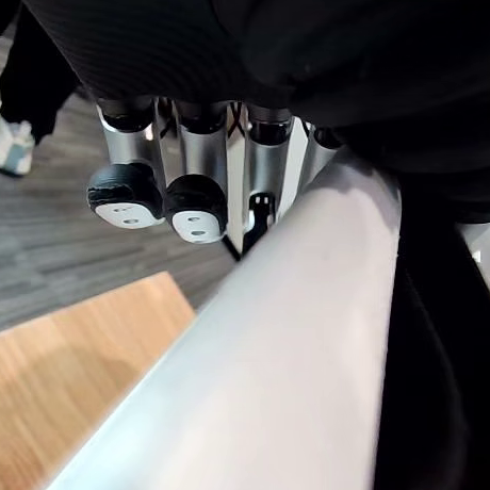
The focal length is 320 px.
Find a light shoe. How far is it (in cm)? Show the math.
Pixel: (12, 146)
Endpoints: (8, 174), (13, 122)
Span in the image = sqrt((13 - 8)**2 + (174 - 122)**2) = 52 px
Physical span ~ 13.3 cm
Depth = focal length * physical span / span in the image = 320 * 13.3 / 52 = 81.8 cm
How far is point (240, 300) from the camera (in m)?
0.051
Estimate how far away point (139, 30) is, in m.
0.062
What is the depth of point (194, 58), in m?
0.068
